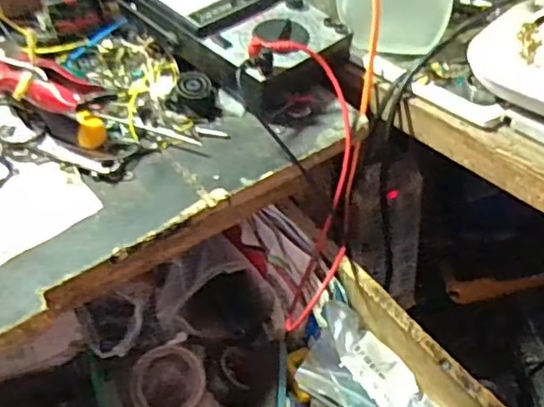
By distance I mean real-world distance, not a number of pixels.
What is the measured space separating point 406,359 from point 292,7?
0.307 metres

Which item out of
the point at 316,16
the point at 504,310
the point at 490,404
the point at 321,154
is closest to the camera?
the point at 490,404

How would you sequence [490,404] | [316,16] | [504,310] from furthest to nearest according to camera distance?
[504,310]
[316,16]
[490,404]

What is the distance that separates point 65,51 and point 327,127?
0.265m

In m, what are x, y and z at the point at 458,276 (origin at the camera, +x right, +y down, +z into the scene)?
(0.242, 0.095, 0.761)

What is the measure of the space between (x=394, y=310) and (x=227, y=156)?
171 mm

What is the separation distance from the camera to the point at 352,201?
559 mm

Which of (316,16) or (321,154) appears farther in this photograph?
(316,16)

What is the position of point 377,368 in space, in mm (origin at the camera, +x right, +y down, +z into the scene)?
(82, 128, 456)

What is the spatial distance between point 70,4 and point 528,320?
62.2cm

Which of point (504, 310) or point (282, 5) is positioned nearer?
point (282, 5)

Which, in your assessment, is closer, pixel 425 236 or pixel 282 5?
pixel 282 5

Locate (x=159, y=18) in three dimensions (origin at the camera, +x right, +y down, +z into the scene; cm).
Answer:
(-9.4, -15.6, 50.0)

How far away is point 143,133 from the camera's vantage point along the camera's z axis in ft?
1.553

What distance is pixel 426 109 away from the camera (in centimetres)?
45.9

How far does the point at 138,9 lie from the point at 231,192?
203mm

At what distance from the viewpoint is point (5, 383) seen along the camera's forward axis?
1.554 feet

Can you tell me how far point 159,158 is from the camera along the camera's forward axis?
17.96 inches

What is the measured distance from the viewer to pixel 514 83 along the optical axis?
0.411 meters

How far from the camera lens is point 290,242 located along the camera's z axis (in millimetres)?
500

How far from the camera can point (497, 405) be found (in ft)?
1.277

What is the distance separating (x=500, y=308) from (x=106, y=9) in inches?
22.90

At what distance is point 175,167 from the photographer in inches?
17.63
